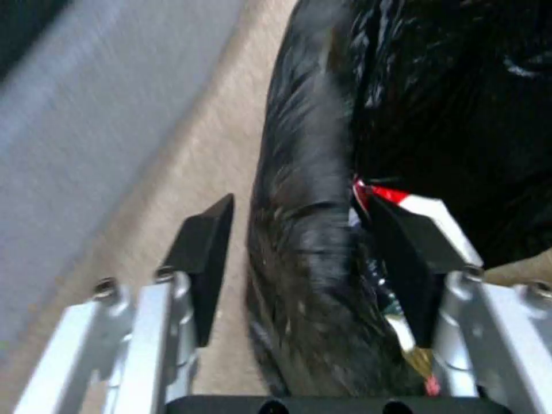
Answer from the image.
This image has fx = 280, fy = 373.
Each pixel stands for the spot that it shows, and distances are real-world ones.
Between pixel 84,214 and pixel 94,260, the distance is 0.048 m.
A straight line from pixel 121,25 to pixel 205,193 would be 0.181 m long.
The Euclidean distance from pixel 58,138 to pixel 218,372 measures 0.252 m.
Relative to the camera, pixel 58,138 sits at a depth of 0.271 m.
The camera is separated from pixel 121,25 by 0.277 m.
